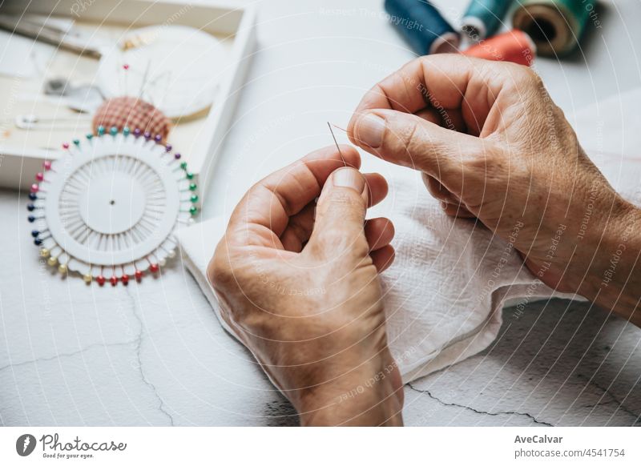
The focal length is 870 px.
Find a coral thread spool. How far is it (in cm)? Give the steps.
Pixel: (505, 48)
Edge pixels: (463, 52), (535, 47)
Apparent span = √((535 - 463)² + (52 - 47)²) = 72 px
Actual span ≈ 4.2 cm
Distance from the camera = focal length × actual span / apparent span = 870 × 4.2 / 72 = 50.8 cm
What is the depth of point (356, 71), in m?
0.516
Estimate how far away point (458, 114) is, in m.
0.462
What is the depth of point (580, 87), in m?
0.520
